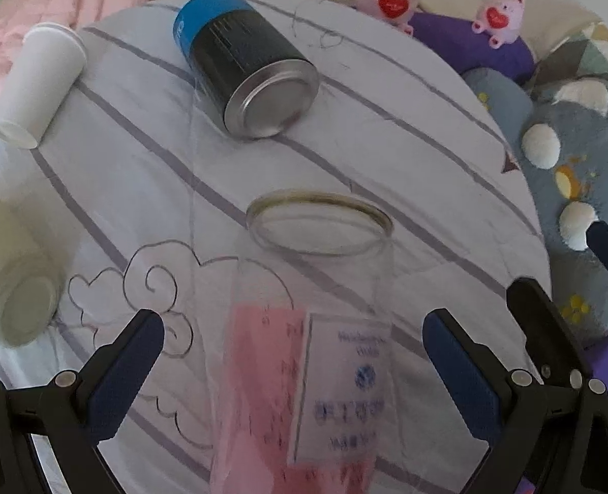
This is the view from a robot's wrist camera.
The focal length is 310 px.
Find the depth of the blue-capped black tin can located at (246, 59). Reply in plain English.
From where the picture was taken, the blue-capped black tin can located at (246, 59) is about 14.4 cm away.
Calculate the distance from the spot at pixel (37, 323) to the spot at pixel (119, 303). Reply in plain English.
A string stretched from the spot at pixel (37, 323) to the spot at pixel (119, 303) would measure 5.7 cm.
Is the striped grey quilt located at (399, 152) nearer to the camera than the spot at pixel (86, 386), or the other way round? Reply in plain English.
Comparing how far the spot at pixel (86, 386) and the striped grey quilt located at (399, 152) are from the camera, the nearer is the spot at pixel (86, 386).
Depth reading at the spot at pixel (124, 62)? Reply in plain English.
The scene depth at the spot at pixel (124, 62) is 20.8 cm.
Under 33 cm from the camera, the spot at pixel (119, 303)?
yep
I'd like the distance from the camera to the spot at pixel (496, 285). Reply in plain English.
In camera coordinates, the spot at pixel (496, 285) has a depth of 17.5 cm.
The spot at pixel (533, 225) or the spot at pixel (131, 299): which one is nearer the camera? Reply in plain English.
The spot at pixel (533, 225) and the spot at pixel (131, 299) differ in depth, and the closer of them is the spot at pixel (131, 299).
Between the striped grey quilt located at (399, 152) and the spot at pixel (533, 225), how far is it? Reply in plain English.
Straight-line distance, the spot at pixel (533, 225) to the striped grey quilt located at (399, 152): 12.4 cm.
